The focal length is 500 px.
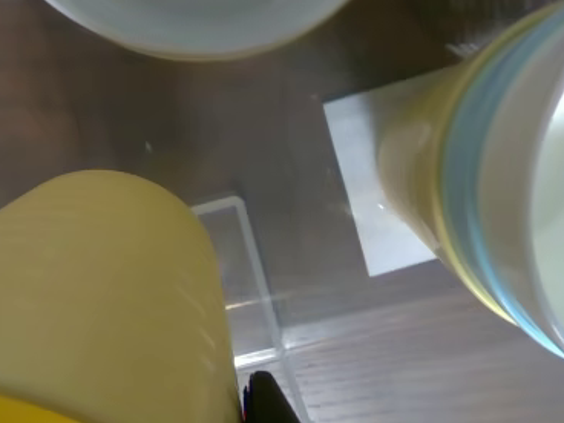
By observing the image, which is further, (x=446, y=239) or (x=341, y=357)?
(x=341, y=357)

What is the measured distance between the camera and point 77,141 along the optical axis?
19.4cm

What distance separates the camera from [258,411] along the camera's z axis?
0.234 ft

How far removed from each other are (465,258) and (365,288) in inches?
4.26

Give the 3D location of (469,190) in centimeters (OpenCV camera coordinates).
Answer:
(3.6, -0.4, 10.2)

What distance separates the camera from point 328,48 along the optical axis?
195 millimetres

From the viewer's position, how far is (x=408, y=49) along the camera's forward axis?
19.7 cm

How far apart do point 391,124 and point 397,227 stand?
4.1 cm

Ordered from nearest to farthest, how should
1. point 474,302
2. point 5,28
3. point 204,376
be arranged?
point 204,376
point 5,28
point 474,302

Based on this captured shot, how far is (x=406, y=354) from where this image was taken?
0.218m

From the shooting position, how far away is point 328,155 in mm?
201

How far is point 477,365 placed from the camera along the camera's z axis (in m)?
0.221

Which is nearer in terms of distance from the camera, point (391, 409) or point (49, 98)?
point (49, 98)

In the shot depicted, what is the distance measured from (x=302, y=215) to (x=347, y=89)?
52mm

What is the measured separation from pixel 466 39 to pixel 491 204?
0.127 metres

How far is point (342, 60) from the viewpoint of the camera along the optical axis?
0.644 ft

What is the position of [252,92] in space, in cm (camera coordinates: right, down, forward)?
(-1.2, -4.6, 19.6)

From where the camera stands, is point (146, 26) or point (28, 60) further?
point (28, 60)

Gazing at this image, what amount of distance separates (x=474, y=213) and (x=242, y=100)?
11.8 centimetres

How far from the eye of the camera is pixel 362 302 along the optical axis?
212mm

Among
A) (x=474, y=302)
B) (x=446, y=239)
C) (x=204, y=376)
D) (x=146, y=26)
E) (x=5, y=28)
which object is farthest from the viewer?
(x=474, y=302)

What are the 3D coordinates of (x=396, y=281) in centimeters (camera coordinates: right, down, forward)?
(4.6, 2.9, 21.2)

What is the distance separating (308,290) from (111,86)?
115 mm
